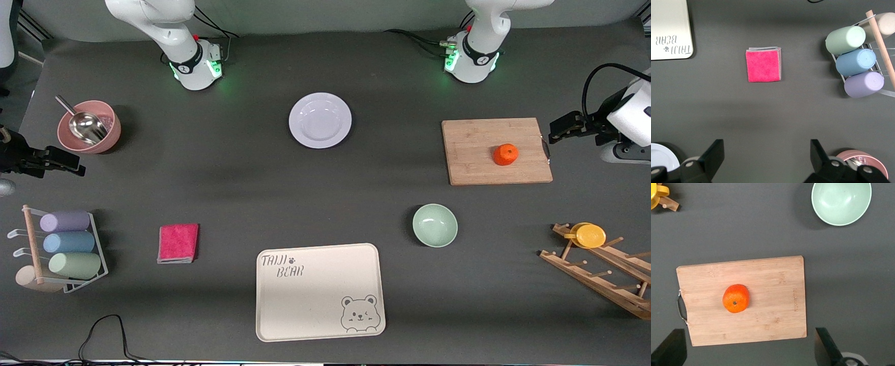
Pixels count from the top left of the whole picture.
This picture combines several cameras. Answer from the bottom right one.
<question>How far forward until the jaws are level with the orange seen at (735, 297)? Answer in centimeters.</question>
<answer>36.7 centimeters</answer>
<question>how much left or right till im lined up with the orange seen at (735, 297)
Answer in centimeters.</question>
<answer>6.3 centimeters left</answer>
